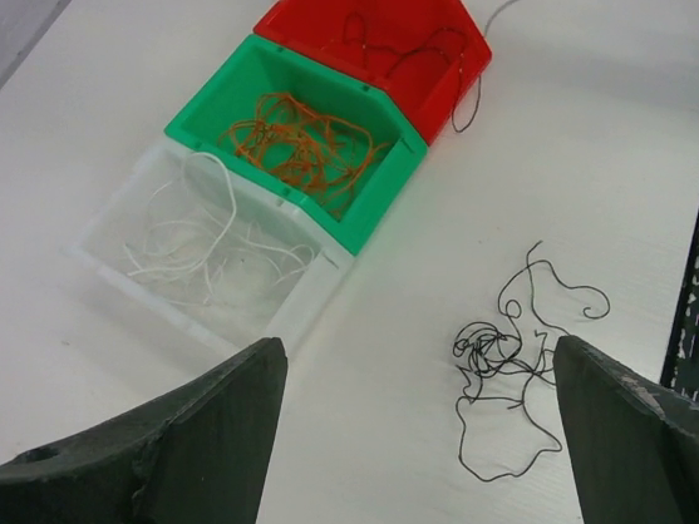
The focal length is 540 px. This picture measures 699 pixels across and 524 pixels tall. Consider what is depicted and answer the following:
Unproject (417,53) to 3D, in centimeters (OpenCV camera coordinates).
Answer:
(6.7, -20.4, 53.0)

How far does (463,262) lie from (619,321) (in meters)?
0.138

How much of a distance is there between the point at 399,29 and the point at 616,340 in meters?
0.357

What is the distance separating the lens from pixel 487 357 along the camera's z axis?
1.391 ft

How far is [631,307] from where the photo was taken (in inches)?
16.46

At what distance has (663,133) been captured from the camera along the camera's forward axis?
0.474 meters

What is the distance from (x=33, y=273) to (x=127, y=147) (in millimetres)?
146

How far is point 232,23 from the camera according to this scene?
61.3 cm

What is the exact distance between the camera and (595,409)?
0.346 ft

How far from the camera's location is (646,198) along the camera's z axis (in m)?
0.452

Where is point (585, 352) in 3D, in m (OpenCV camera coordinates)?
(0.054, 0.021, 0.117)

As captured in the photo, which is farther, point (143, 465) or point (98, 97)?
point (98, 97)

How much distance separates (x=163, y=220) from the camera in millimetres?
486

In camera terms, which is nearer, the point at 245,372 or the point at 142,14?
the point at 245,372

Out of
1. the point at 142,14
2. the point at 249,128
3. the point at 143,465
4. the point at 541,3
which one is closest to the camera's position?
the point at 143,465

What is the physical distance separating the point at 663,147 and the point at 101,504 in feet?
1.739

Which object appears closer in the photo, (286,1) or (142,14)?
(286,1)

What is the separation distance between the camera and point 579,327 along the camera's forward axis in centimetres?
42.0

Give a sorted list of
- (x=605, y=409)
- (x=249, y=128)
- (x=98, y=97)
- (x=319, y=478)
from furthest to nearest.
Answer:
(x=98, y=97) → (x=249, y=128) → (x=319, y=478) → (x=605, y=409)

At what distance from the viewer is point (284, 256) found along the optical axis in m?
0.480

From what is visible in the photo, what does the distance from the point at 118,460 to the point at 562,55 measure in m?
0.565

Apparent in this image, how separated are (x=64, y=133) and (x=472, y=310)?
0.446 m

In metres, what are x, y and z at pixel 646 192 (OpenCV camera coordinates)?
(0.266, -0.063, 0.454)
